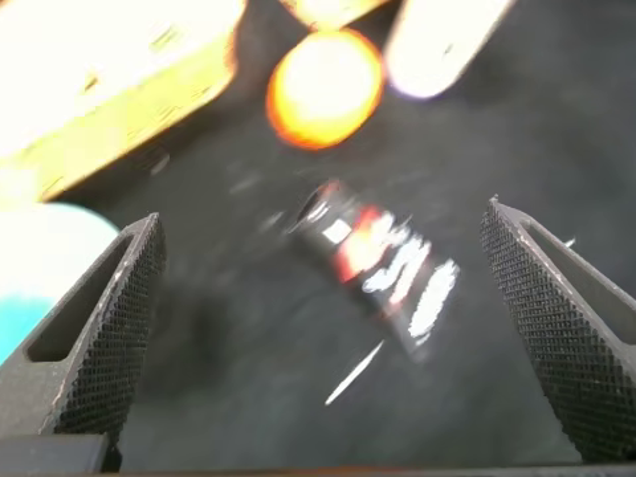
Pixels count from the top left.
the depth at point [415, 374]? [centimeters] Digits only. 29.5
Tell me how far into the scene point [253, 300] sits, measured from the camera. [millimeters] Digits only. 284
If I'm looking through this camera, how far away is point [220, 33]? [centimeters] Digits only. 27.3
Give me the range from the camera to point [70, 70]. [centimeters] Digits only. 29.5
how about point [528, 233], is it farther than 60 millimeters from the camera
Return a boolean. true
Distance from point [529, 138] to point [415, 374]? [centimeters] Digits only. 24.0
